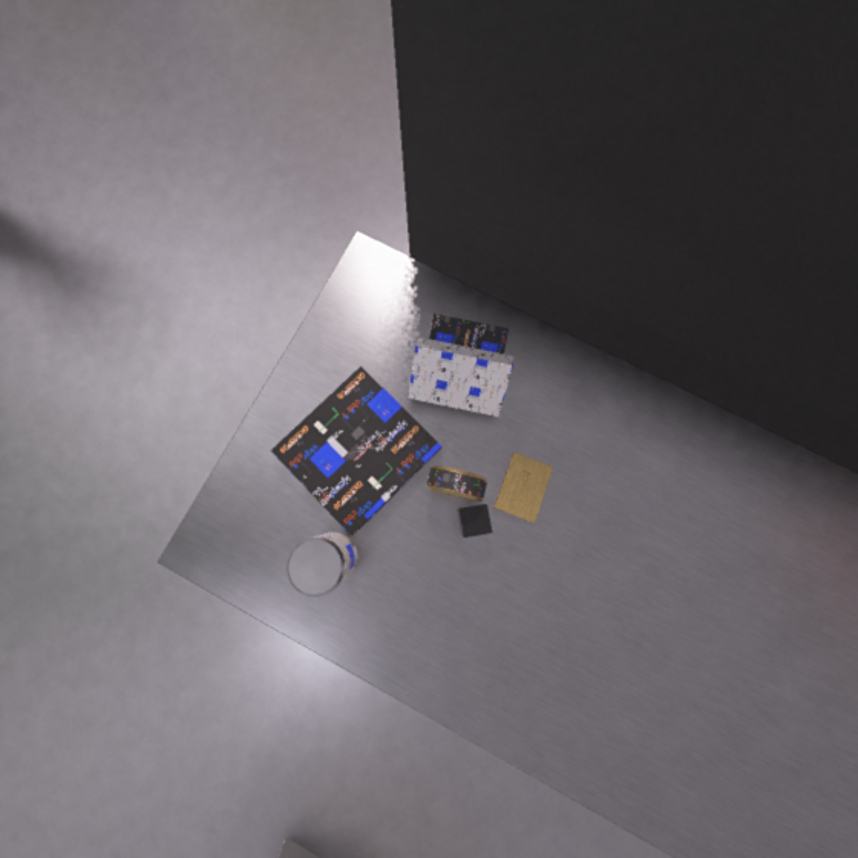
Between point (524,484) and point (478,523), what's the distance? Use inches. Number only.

4.0

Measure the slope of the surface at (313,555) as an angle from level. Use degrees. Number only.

0

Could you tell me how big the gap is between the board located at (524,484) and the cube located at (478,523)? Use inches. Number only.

0.5

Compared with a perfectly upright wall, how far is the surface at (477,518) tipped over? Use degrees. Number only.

90

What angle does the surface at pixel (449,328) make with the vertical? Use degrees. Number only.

90

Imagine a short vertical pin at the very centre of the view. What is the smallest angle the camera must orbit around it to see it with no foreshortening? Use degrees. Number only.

80

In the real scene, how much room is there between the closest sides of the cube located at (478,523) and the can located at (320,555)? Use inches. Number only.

6.3

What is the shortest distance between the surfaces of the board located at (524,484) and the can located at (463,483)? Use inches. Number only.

1.2

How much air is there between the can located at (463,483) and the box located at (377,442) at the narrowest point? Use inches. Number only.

0.6

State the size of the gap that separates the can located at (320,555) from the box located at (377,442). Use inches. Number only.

0.3

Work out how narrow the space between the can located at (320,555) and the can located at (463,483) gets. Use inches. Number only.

5.4

